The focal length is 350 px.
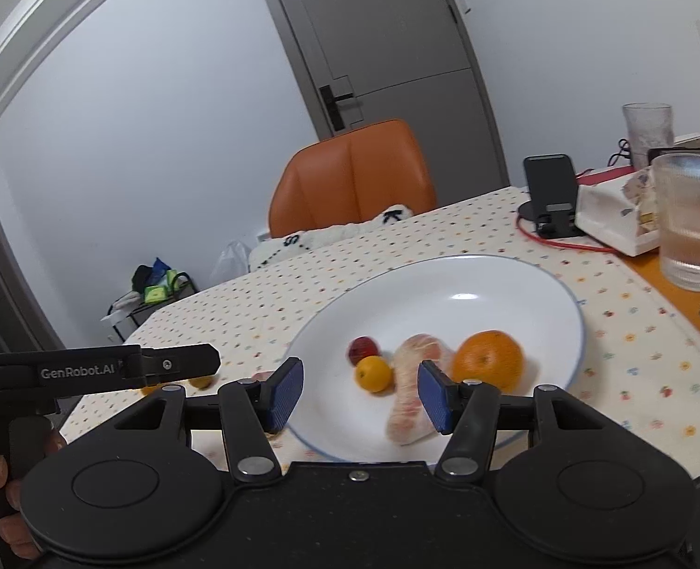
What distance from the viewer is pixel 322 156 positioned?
88.3cm

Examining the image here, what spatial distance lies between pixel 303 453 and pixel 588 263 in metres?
0.290

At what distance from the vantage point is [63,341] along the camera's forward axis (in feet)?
7.122

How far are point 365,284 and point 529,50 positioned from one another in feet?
4.005

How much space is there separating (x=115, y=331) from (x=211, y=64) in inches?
67.70

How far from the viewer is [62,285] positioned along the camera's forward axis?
1968 millimetres

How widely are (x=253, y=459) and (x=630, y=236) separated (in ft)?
1.067

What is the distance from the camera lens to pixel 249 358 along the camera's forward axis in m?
0.346

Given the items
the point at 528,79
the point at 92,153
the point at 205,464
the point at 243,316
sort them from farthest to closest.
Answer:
the point at 92,153, the point at 528,79, the point at 243,316, the point at 205,464

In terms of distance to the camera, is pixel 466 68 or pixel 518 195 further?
pixel 466 68

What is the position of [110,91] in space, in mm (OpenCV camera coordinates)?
(-1403, -1116, 1428)

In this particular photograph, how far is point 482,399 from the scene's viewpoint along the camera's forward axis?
83 millimetres

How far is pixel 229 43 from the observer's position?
4.526 feet

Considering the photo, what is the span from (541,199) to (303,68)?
1519 mm

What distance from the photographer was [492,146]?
5.243ft

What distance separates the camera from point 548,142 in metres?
1.111

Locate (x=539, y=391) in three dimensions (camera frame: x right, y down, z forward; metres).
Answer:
(0.053, 0.030, 0.084)

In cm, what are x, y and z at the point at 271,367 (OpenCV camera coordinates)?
(-7.4, 7.9, 31.8)

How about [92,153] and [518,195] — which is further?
[92,153]

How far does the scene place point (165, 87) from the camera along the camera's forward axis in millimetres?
1459

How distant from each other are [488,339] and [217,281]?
5.408 ft

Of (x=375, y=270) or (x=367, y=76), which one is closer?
(x=375, y=270)

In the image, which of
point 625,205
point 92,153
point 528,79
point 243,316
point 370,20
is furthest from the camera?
point 92,153
